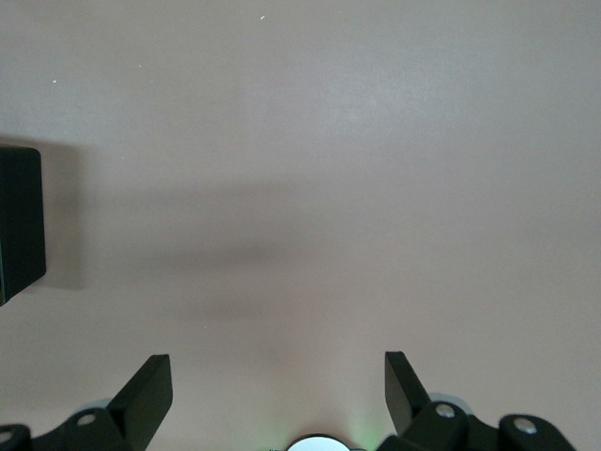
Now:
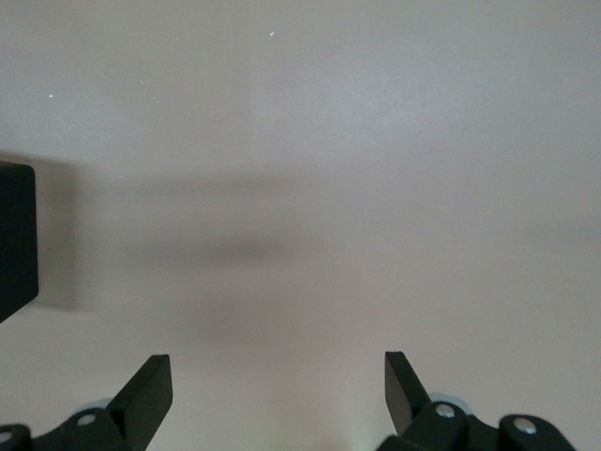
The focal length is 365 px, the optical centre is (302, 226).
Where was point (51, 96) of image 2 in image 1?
[54, 81]
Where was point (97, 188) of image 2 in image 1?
[99, 169]
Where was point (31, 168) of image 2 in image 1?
[37, 151]
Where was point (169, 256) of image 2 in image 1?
[169, 234]
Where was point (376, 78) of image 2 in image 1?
[362, 58]
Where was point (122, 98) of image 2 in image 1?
[122, 82]
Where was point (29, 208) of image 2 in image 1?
[36, 188]
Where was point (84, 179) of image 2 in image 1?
[88, 161]
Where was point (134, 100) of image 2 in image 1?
[134, 83]
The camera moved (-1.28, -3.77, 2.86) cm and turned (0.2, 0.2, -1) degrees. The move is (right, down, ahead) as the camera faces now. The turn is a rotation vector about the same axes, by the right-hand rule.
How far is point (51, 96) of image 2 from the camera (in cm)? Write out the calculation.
Same point in image 1: (54, 81)
Lens distortion: small
Without the rotation = (54, 81) rotated by (-0.2, -0.2, 1) degrees = (55, 78)
Disparity in y = 78 - 96 = -18 px
Pixels from centre = 78 - 226 = -148 px
Depth = (focal length * move down - pixels from centre * move ahead) / disparity = (365 * (-3.77) - (-148) * 2.86) / (-18) = (-1376.05 - (-423.28)) / (-18) = -952.77 / (-18) = 52.9 cm
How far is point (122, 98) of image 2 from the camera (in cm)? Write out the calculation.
Same point in image 1: (122, 82)
Lens distortion: small
Without the rotation = (122, 82) rotated by (-0.2, -0.2, 1) degrees = (123, 80)
Disparity in y = 80 - 98 = -18 px
Pixels from centre = 80 - 226 = -146 px
Depth = (focal length * move down - pixels from centre * move ahead) / disparity = (365 * (-3.77) - (-146) * 2.86) / (-18) = (-1376.05 - (-417.56)) / (-18) = -958.49 / (-18) = 53.2 cm
